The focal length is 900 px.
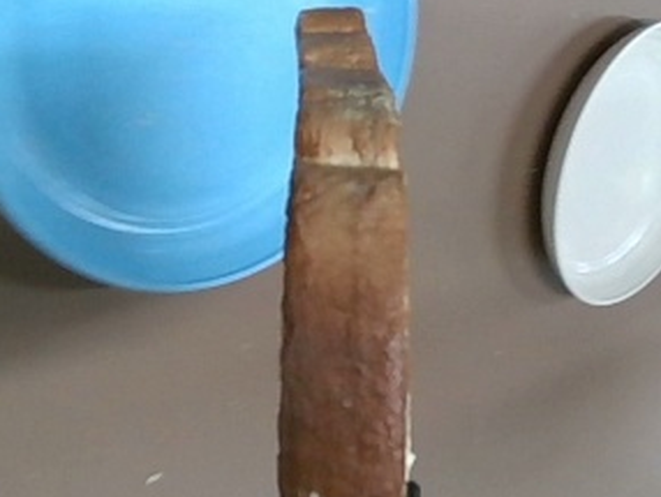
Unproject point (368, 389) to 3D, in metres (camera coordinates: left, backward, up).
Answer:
(-0.005, -0.120, -0.018)

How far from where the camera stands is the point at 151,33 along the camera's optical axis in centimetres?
34.4

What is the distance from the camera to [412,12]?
1.319ft

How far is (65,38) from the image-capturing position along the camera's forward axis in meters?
0.323

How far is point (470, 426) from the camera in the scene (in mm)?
607

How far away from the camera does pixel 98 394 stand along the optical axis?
0.400 meters

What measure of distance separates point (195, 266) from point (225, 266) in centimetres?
1.5

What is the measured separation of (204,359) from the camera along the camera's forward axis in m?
0.432

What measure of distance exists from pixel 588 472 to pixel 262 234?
470 millimetres

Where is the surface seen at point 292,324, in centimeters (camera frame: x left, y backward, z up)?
(0.5, -12.2, -1.0)

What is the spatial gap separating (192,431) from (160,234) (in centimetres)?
11.5

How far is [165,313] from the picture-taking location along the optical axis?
1.338 ft

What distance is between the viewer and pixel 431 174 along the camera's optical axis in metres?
0.492

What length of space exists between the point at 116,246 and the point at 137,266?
0.013 metres

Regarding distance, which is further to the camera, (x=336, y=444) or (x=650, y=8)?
(x=650, y=8)

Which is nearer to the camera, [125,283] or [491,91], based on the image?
[125,283]

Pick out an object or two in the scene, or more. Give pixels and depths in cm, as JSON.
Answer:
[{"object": "blue plate", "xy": [130, 24], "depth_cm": 33.7}, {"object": "beige plate", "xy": [636, 158], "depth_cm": 61.8}, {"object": "brown bread slice", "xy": [347, 301], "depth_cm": 11.9}]

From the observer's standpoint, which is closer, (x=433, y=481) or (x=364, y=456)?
(x=364, y=456)
